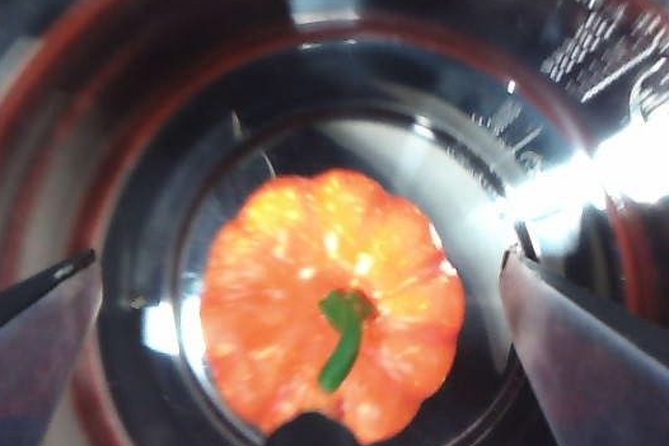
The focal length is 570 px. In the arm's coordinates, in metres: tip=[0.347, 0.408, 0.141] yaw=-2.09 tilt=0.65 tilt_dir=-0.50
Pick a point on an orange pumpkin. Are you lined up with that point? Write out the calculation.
Orange pumpkin: at (281, 285)
Spot straight below the gripper: (302, 268)
Gap right in the picture ~ -0.005 m
Gap up in the picture ~ -0.003 m
Picture right, in the arm's axes = (cos(yaw), sin(yaw)) = (cos(-2.09), sin(-2.09)) = (-0.496, -0.868)
Picture up, in the arm's axes = (-sin(yaw), cos(yaw)) = (0.868, -0.496)
Move = gap right * picture right + gap up * picture up = -0.005 * (-0.496, -0.868) + (-0.003) * (0.868, -0.496) = (0.000, 0.006) m
Target = tip + move = (0.347, 0.408) + (0.000, 0.006) = (0.347, 0.414) m
Distance to move = sqrt(0.000**2 + 0.006**2) = 0.006 m
Lined up (within 0.02 m)? 0.006 < 0.02, so yes
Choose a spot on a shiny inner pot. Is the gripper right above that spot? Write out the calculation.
Shiny inner pot: at (305, 42)
Spot straight below the gripper: (302, 268)
Gap right in the picture ~ 0.000 m
Gap up in the picture ~ 0.086 m
Picture right, in the arm's axes = (cos(yaw), sin(yaw)) = (cos(-2.09), sin(-2.09)) = (-0.496, -0.868)
Picture up, in the arm's axes = (-sin(yaw), cos(yaw)) = (0.868, -0.496)
Move = gap right * picture right + gap up * picture up = 0.000 * (-0.496, -0.868) + 0.086 * (0.868, -0.496) = (0.075, -0.043) m
Target = tip + move = (0.347, 0.408) + (0.075, -0.043) = (0.422, 0.365) m
Distance to move = sqrt(0.075**2 + (-0.043)**2) = 0.086 m
Lined up (within 0.02 m)? 0.086 >= 0.02, so no
